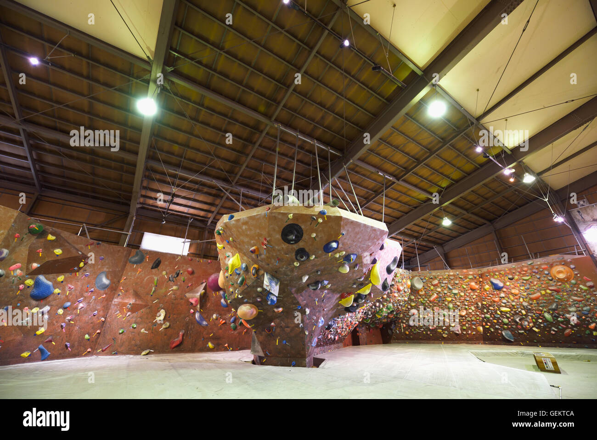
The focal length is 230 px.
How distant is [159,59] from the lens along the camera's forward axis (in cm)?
695

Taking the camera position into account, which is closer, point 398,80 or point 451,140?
point 398,80

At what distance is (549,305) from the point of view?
941 centimetres

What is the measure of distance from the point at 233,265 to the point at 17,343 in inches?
212

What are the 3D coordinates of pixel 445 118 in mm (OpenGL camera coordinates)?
(6084, 4208, -9648)

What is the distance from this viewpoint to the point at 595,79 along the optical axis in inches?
325

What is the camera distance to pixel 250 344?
9.73m

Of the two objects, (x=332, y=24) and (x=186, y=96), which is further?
(x=186, y=96)

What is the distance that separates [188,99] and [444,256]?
2383cm

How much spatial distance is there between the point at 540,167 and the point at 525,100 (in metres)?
6.63

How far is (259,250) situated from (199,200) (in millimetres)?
10892

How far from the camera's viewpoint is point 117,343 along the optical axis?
24.5 ft

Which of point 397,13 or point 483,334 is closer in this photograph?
point 397,13

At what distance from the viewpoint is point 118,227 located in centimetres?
1519

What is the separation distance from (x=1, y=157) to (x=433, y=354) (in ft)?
67.3

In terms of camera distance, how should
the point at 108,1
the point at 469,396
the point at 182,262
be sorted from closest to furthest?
the point at 469,396 < the point at 108,1 < the point at 182,262

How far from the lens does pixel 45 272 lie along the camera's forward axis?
20.3 ft

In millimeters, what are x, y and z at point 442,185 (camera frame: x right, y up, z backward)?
(8350, 2004, -13539)

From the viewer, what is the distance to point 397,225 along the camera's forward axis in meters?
16.6

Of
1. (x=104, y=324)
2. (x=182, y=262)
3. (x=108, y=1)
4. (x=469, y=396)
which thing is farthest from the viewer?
(x=182, y=262)

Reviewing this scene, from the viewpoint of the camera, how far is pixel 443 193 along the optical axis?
1383 cm

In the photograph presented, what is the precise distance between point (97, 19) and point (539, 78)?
46.6 ft

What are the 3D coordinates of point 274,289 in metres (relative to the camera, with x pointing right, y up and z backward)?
(-0.55, -1.63, -5.43)
